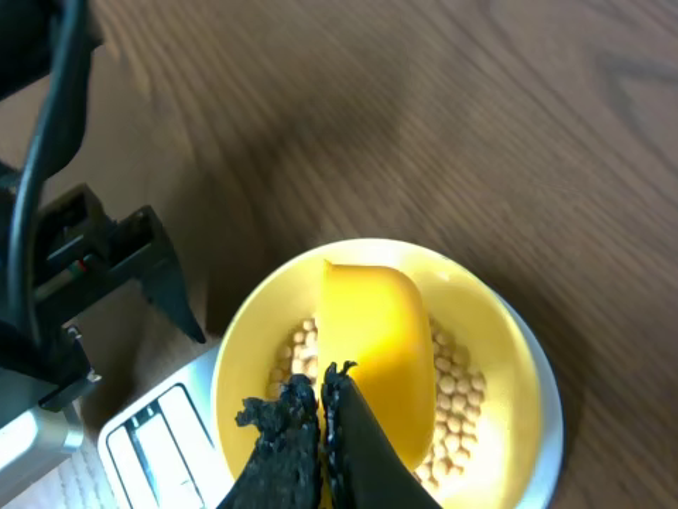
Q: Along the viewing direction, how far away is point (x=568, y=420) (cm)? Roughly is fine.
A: approx. 23 cm
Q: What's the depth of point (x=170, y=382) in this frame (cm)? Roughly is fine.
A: approx. 24 cm
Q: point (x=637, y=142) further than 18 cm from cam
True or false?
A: true
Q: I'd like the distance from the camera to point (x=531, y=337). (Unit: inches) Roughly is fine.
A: approx. 9 in
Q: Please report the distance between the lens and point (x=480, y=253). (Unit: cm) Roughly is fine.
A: approx. 27 cm
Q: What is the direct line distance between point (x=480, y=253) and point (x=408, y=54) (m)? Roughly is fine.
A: approx. 0.16 m
